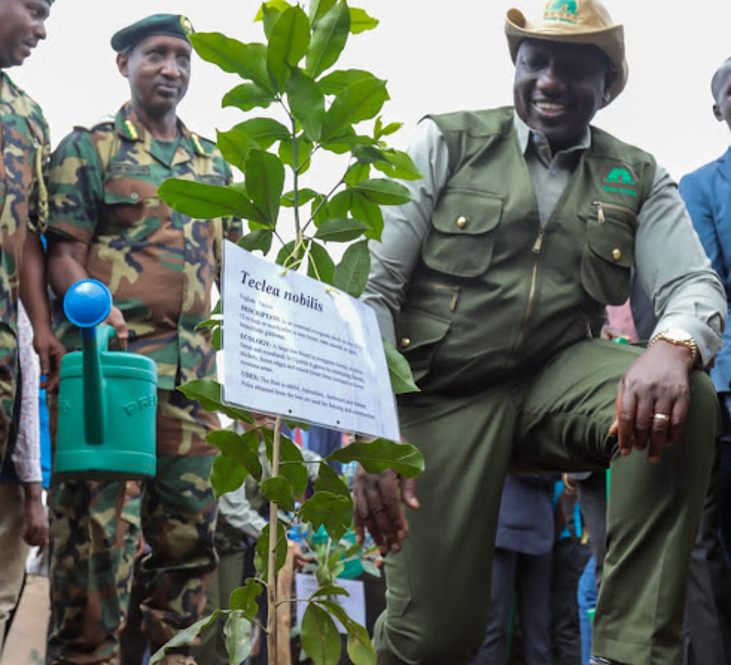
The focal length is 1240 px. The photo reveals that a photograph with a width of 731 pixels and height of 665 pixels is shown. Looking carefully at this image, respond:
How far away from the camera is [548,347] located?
318 cm

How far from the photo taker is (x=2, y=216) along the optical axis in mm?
3674

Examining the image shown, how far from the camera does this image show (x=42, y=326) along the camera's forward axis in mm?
4072

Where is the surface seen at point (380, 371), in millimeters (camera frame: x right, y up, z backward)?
(28, -74, -2354)

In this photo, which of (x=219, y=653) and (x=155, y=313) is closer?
(x=155, y=313)

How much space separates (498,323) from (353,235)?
2.58ft

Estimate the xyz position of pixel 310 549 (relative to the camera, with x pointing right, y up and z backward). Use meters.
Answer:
(-0.26, -1.02, -5.82)

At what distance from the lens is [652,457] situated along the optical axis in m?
2.71

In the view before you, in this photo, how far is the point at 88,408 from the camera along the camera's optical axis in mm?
3612

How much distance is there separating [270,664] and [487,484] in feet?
3.79

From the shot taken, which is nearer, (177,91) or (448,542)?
(448,542)

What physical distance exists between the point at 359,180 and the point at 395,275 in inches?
28.2

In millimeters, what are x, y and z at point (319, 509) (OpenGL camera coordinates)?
(-84, -322, -2250)

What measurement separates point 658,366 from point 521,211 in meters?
0.63

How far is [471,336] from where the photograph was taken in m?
3.10

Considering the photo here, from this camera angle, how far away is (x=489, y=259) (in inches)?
123

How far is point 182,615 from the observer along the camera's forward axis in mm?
4085

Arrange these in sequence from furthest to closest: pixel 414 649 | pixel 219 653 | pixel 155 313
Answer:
pixel 219 653, pixel 155 313, pixel 414 649

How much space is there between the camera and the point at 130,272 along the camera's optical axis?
4.14 m

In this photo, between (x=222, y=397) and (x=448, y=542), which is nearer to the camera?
(x=222, y=397)

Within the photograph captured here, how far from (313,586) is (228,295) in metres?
3.00

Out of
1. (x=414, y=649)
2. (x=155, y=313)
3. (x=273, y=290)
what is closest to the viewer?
(x=273, y=290)

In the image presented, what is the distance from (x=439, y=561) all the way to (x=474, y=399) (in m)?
0.42
